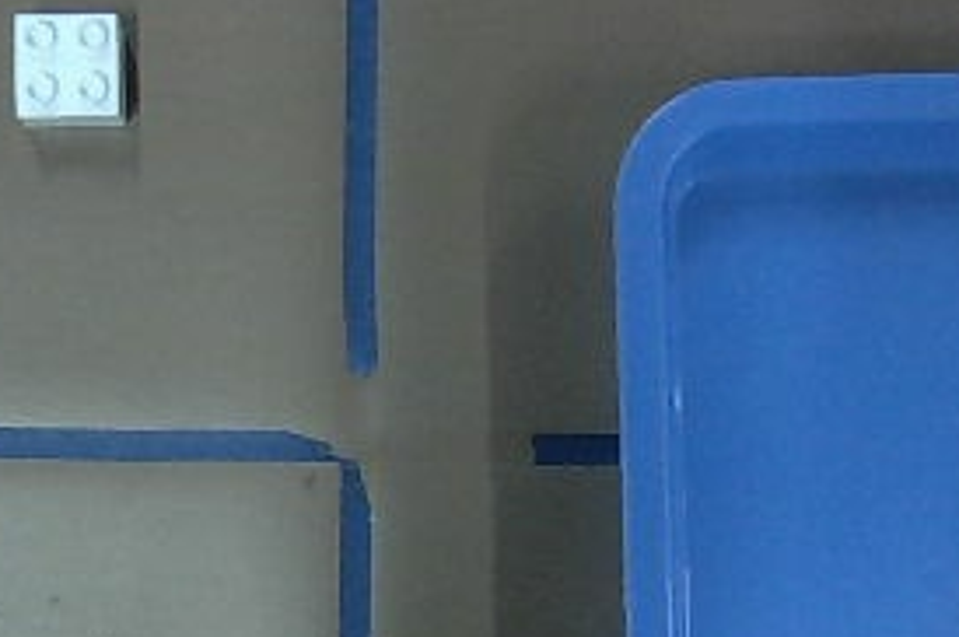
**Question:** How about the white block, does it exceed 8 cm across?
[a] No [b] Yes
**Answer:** a

